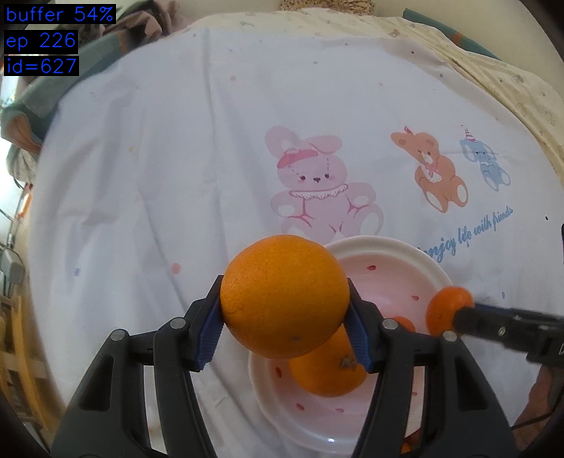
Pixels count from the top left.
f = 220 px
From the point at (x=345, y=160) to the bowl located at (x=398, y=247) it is 115 millimeters.
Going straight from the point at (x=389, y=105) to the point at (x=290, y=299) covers 349 millimeters.
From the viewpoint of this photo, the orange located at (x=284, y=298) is 79 millimeters away.
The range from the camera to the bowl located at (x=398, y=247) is 179 millimeters.
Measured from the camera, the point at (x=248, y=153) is 232 millimeters away.
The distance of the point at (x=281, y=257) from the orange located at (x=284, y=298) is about 16 millimeters.
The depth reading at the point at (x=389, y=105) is 284 millimeters.
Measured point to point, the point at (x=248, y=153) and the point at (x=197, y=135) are 73 millimeters apart.
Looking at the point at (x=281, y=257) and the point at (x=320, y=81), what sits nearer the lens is the point at (x=281, y=257).
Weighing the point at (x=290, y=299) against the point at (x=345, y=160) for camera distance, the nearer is the point at (x=290, y=299).
